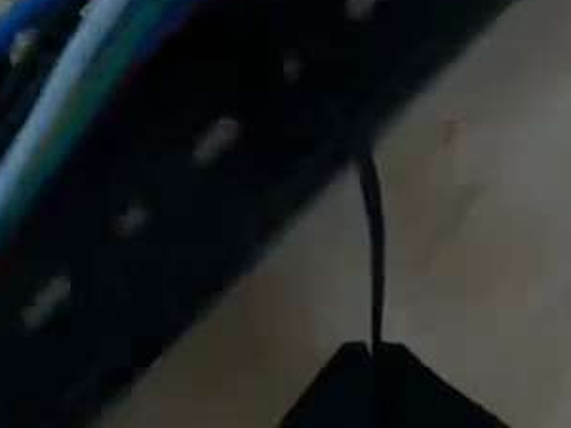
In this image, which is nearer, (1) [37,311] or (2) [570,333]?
(1) [37,311]

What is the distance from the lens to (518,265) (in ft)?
0.471

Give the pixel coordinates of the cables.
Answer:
(25, 139)

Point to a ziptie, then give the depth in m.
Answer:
[377,255], 0.141 m

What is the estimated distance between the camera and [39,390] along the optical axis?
0.114 meters

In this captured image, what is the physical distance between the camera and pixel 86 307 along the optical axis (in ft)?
0.379

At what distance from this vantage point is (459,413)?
0.073 meters

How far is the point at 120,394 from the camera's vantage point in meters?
0.127

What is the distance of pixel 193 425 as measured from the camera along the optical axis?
130 mm

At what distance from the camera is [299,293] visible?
0.450ft

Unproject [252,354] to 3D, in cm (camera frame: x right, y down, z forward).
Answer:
(-0.7, 3.1, 13.4)

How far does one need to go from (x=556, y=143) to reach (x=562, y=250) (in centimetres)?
2.7

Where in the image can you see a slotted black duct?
[181,158]

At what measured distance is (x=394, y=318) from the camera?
0.139m

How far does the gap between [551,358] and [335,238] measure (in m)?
0.058

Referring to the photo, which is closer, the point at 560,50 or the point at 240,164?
the point at 240,164

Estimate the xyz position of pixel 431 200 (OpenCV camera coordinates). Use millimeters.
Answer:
(35, -3, 145)

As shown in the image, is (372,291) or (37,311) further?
(372,291)

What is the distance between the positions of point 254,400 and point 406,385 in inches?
2.28
